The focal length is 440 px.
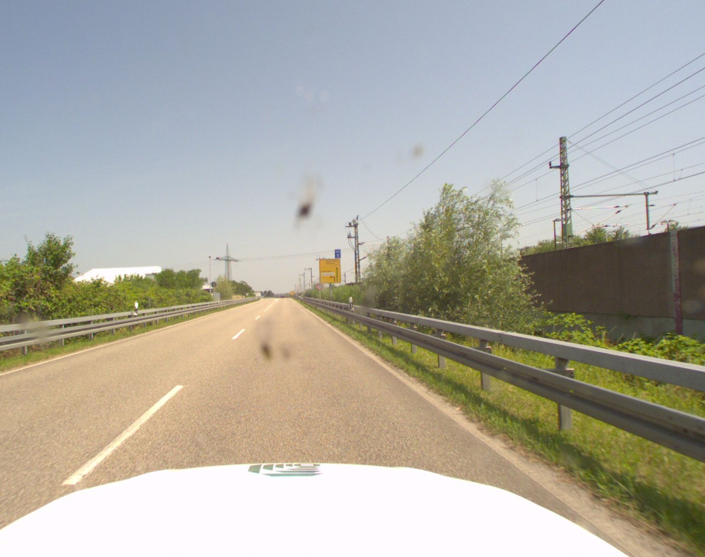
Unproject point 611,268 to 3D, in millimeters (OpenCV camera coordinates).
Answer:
(7660, -266, 15071)

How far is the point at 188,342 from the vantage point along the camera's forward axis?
1299cm

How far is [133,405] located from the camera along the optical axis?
5.68m

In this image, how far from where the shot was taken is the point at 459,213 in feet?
54.8

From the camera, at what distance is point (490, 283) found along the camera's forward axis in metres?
14.5

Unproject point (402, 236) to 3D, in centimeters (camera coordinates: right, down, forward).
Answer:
(241, -216, 2413)

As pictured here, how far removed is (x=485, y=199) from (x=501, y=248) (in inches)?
72.8

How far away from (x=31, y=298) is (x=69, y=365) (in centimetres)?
544

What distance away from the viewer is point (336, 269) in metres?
44.3

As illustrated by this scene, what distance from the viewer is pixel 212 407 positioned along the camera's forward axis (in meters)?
5.71

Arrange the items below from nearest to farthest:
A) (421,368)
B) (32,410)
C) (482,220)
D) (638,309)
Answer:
(32,410) < (421,368) < (638,309) < (482,220)

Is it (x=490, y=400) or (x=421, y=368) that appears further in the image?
(x=421, y=368)

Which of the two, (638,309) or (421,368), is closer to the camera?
(421,368)

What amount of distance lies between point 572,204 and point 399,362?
36.7m

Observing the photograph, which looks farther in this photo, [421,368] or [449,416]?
[421,368]

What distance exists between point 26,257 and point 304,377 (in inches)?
509

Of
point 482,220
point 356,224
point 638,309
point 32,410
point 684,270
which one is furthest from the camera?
point 356,224

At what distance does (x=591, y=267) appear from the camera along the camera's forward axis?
15947 millimetres

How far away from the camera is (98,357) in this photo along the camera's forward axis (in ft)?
32.1

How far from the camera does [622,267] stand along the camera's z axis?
14.6 m

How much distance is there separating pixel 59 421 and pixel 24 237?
1078cm

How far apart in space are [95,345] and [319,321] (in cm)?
1142

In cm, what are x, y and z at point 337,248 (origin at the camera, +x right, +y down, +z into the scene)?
(-178, -292, 4450)
